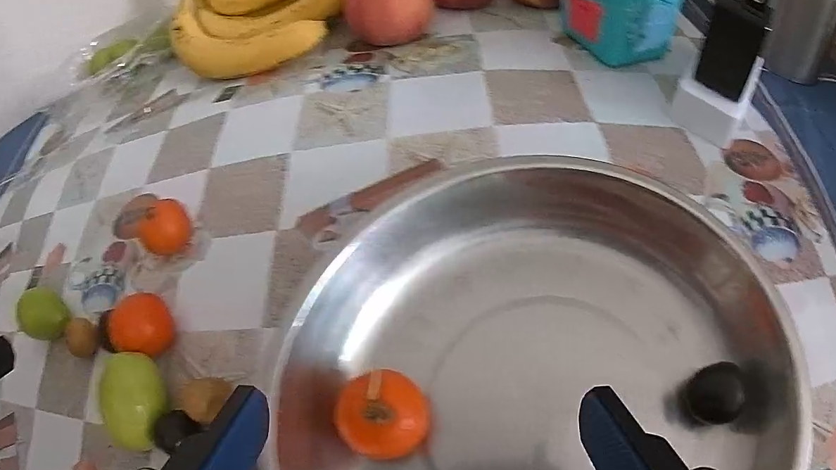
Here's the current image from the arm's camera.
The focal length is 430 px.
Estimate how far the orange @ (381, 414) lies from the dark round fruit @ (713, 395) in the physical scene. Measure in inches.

Approximately 5.5 inches.

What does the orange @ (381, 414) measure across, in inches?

Somewhere near 1.5 inches.

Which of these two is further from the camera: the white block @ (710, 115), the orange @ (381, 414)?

The white block is farther.

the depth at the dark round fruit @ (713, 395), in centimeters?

Its depth is about 14.7 centimeters.

